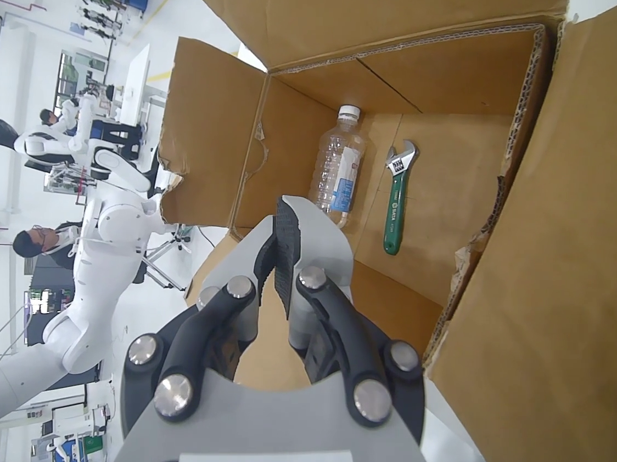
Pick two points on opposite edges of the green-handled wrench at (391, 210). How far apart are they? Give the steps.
Actual size ≈ 15.5 cm
Opposite edges: (384, 251), (405, 140)
Size in the image = √((405 - 384)² + (251 - 140)²) = 113 px
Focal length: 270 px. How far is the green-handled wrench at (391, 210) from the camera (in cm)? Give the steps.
Depth = focal length × actual size / size in the image = 270 × 15.5 / 113 = 37.0 cm
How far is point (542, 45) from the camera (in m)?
0.138
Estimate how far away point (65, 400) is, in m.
5.128
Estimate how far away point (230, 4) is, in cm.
26.8
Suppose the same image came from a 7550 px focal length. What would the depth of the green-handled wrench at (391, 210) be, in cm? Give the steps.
Depth = focal length × actual size / size in the image = 7550 × 15.5 / 113 = 1035.6 cm
